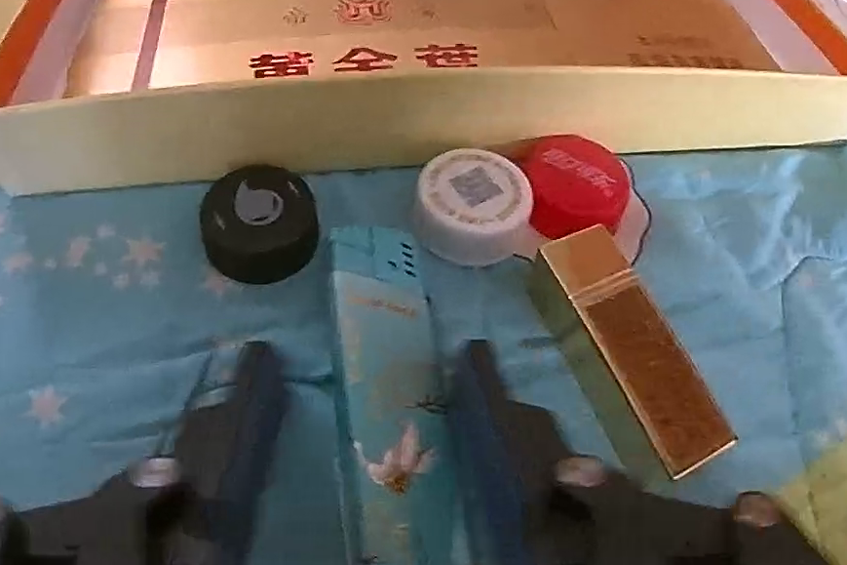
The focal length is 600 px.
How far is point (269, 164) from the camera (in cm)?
15.8
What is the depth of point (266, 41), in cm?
20.1
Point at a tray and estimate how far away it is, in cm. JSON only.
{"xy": [405, 116], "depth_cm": 15.1}
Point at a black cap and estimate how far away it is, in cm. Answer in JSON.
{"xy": [260, 224], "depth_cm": 14.0}
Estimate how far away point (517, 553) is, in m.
0.068
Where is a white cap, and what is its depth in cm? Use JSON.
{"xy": [475, 204], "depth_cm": 14.3}
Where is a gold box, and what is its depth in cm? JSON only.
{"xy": [630, 351], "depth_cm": 11.3}
